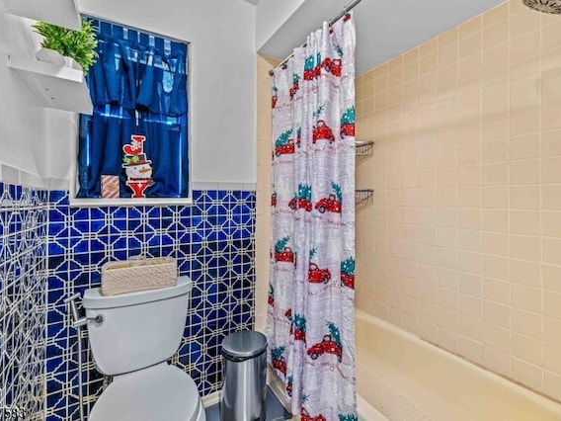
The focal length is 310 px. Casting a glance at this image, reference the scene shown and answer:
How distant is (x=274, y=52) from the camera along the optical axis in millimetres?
1924

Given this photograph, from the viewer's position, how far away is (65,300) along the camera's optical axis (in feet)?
4.74

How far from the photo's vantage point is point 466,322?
5.18 ft

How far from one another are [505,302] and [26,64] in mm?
2065

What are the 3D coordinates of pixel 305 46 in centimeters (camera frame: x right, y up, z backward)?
(13, 81, -154)

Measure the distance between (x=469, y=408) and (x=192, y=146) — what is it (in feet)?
6.38

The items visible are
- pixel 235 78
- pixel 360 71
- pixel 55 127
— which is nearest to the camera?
pixel 55 127

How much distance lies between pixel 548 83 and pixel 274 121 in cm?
129

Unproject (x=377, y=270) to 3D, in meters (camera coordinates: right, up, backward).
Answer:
(0.67, -0.41, -2.11)

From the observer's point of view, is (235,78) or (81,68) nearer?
(81,68)

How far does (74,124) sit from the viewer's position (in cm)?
148

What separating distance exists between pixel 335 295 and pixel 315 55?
41.7 inches

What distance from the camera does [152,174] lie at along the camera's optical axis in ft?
5.45

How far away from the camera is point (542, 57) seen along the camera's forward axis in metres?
1.29

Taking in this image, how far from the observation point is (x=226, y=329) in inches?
73.0

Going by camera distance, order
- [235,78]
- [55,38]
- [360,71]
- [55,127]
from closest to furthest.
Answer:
[55,38], [55,127], [235,78], [360,71]

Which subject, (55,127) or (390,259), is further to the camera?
(390,259)

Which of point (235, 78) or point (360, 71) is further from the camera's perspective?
point (360, 71)

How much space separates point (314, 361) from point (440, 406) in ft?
2.58

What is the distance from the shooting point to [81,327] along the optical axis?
1439mm

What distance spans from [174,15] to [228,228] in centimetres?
120

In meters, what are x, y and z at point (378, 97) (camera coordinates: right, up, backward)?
(0.67, 0.76, -2.08)

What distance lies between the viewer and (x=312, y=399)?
4.49 feet
